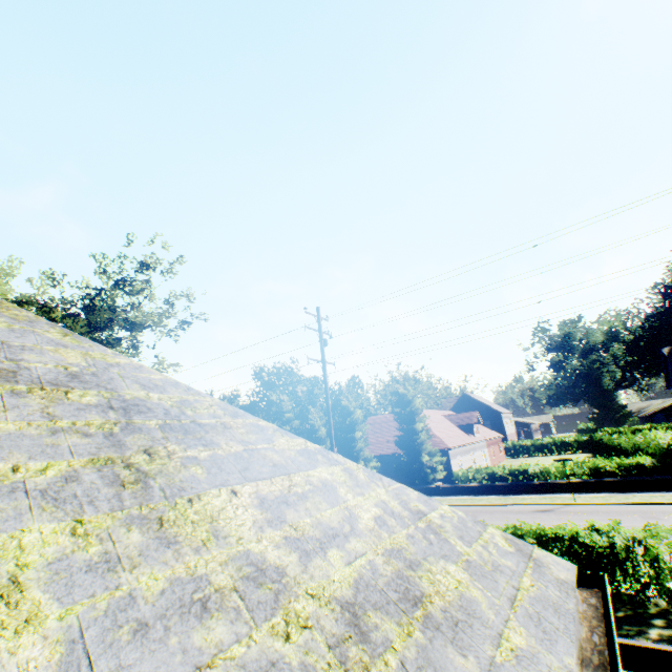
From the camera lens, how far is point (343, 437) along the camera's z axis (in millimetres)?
33656

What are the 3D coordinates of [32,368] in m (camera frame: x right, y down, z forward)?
(-1.95, 0.21, 2.16)

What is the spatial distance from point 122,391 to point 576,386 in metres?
96.0

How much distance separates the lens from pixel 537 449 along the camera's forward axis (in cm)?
4981

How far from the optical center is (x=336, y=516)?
2.11 metres

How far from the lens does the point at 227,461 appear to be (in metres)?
2.14

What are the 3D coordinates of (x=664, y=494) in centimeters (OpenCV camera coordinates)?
(1842, 887, 1886)

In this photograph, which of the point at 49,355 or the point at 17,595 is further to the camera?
the point at 49,355

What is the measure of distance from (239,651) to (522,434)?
266 ft

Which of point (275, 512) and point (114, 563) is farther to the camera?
point (275, 512)

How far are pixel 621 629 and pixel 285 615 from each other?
1087cm

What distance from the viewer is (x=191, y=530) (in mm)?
1519

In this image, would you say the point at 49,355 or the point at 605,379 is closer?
the point at 49,355

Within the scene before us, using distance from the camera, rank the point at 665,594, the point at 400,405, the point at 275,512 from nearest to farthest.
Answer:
the point at 275,512
the point at 665,594
the point at 400,405

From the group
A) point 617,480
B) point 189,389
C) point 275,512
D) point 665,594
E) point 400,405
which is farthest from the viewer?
point 400,405

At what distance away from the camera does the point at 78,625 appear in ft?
3.32

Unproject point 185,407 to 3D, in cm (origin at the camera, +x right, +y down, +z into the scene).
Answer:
(-114, 55, 255)

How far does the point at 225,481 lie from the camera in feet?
6.39

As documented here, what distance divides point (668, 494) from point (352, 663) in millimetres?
26542

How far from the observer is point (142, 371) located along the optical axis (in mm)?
2812

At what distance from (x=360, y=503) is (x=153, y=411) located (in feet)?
5.17

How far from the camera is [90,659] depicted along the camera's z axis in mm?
952

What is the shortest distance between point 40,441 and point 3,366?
0.79 meters
